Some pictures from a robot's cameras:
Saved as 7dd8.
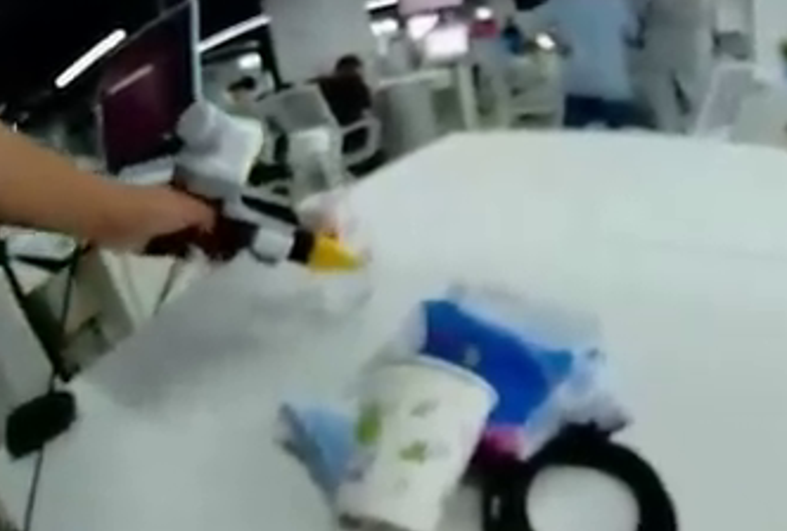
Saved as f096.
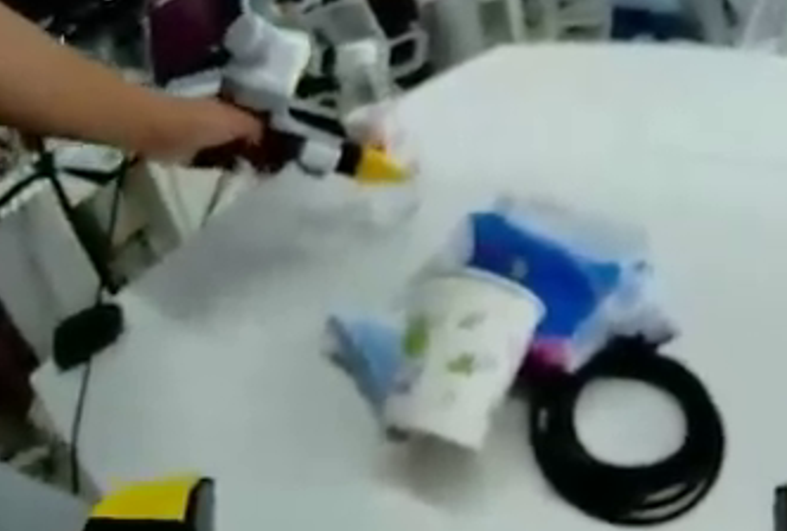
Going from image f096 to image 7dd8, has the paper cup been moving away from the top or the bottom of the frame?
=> the top
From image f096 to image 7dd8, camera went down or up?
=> up
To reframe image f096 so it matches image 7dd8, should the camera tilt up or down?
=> up
